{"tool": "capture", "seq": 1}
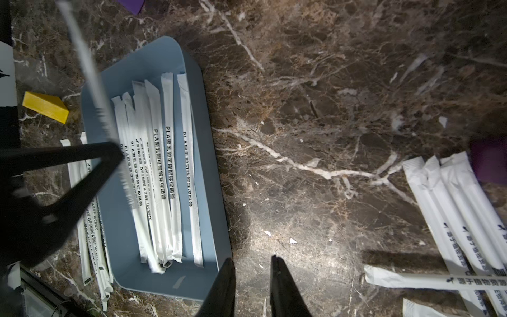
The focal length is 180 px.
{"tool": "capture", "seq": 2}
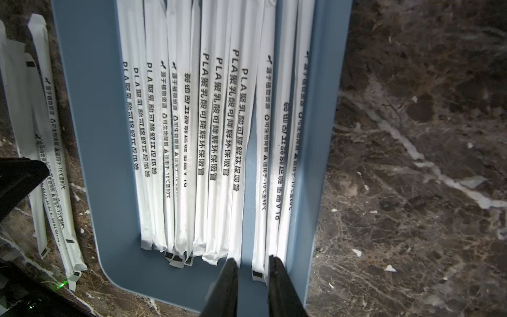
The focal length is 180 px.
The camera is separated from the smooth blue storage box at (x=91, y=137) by 14cm.
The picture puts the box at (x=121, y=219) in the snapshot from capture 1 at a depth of 27cm.
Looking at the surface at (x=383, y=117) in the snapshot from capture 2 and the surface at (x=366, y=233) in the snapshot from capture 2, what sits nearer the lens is the surface at (x=383, y=117) in the snapshot from capture 2.
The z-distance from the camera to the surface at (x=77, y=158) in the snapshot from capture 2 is 20cm.
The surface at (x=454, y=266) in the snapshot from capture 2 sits 14cm from the camera.
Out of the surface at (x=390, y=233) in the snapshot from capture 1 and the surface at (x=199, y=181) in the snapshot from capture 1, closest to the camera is the surface at (x=390, y=233) in the snapshot from capture 1.
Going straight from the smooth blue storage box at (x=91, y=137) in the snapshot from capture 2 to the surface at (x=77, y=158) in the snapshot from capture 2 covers 10cm.
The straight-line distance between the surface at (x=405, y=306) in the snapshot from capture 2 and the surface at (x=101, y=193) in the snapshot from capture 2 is 28cm.
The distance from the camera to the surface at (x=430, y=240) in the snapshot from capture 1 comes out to 15cm.
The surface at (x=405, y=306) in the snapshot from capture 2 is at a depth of 15cm.
